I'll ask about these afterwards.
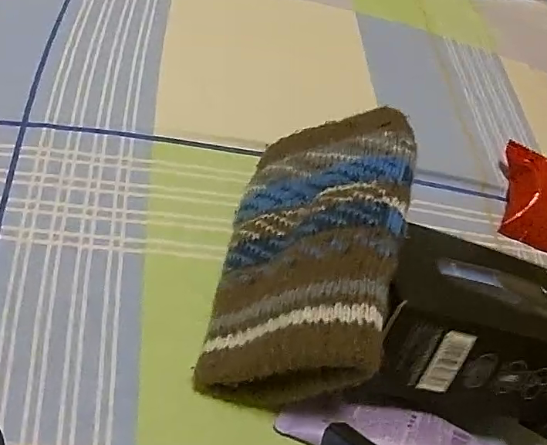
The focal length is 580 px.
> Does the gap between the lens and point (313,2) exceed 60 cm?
nope
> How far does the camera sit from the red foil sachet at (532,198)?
34.6 cm
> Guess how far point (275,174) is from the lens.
27.7 cm
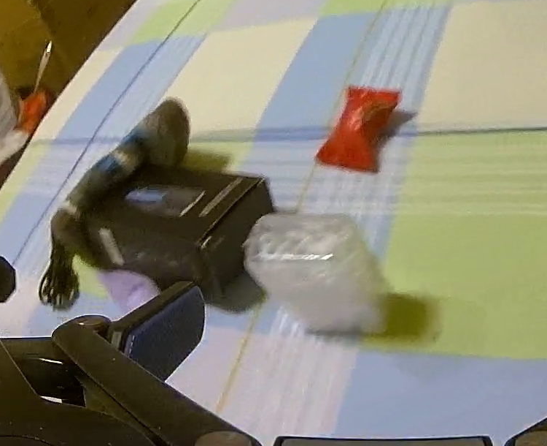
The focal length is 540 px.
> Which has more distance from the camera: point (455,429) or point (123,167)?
point (123,167)
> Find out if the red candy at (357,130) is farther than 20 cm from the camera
yep
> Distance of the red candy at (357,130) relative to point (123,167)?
17.8 cm
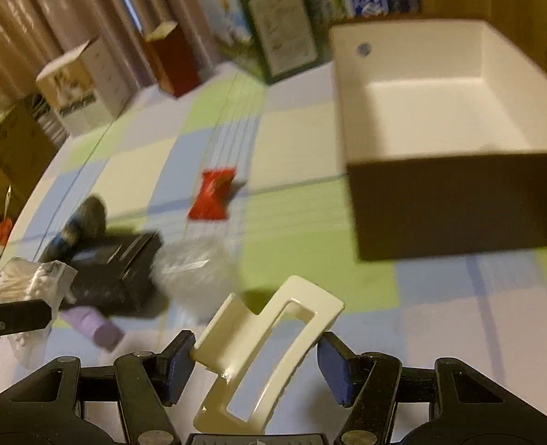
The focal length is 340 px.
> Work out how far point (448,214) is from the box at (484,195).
3.4 cm
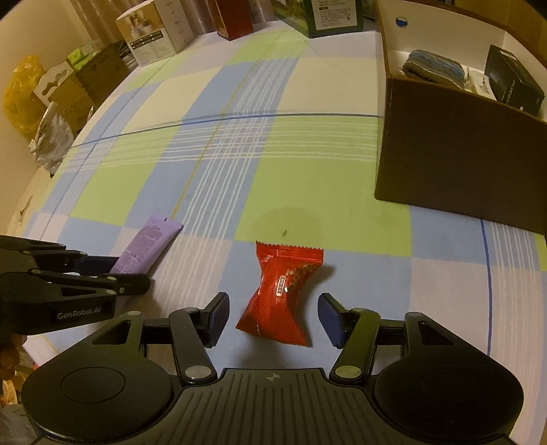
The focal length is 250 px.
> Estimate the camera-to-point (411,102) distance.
11.3 cm
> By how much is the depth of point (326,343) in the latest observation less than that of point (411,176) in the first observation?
8.2 cm
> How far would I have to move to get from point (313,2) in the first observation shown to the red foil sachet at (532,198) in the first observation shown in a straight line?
22.4 cm
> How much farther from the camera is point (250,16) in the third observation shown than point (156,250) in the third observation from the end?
13.9 cm
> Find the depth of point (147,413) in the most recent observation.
3.9 cm
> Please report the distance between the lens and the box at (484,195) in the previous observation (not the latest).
22.5 cm
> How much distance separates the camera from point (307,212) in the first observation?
23.7 cm
